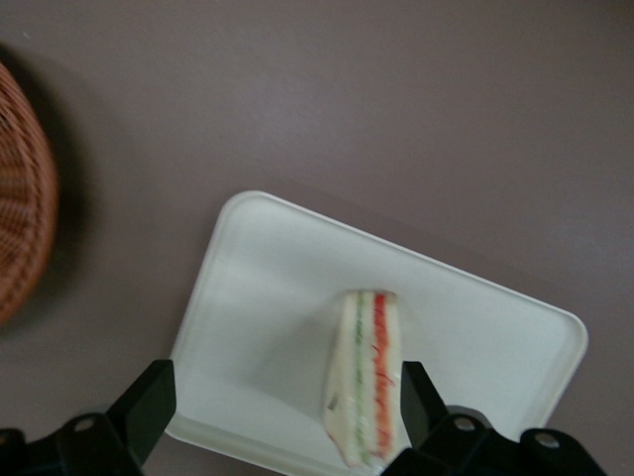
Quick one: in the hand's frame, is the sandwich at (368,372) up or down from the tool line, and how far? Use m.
down 0.083 m
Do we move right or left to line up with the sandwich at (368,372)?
right
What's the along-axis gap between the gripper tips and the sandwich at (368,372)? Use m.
0.149 m
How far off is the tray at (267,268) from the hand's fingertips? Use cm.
20.8 cm
